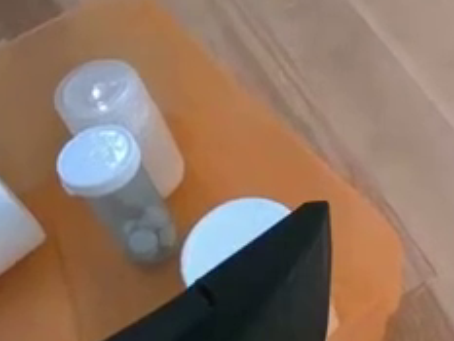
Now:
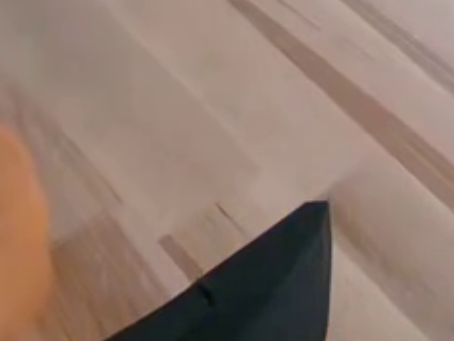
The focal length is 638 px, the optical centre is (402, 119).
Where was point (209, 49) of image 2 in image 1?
out of view
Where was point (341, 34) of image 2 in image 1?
out of view
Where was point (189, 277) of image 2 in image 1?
out of view
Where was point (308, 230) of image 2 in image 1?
on the gripper
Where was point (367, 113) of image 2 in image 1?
out of view
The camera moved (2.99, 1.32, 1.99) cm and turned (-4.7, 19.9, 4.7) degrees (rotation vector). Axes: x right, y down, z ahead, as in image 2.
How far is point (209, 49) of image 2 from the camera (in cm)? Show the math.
Same point in image 1: out of view, so can't triangulate
Depth ≈ 27.1 cm
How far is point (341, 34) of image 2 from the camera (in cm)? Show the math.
Same point in image 1: out of view, so can't triangulate
Depth ≈ 29.0 cm
